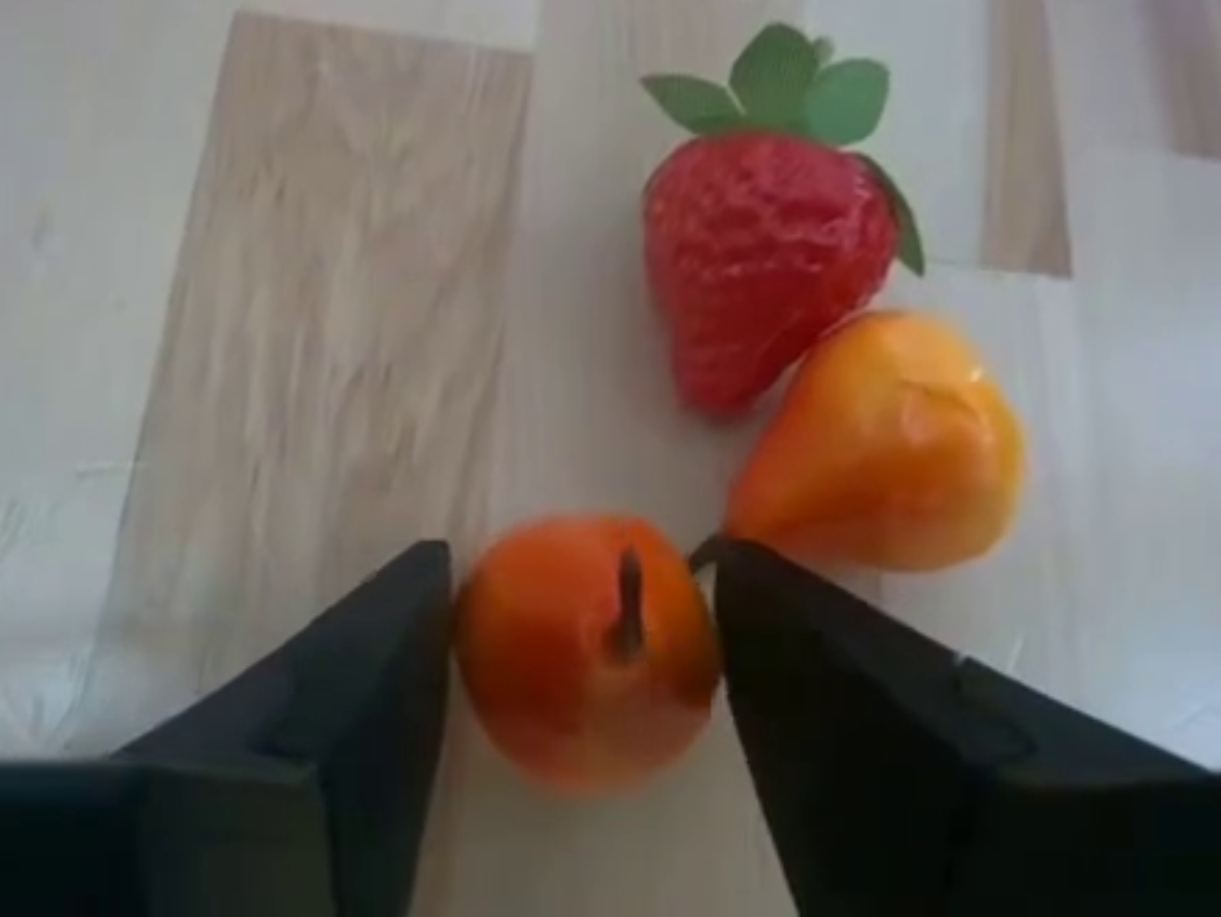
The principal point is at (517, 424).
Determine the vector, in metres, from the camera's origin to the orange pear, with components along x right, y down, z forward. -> (0.039, 0.002, 0.097)
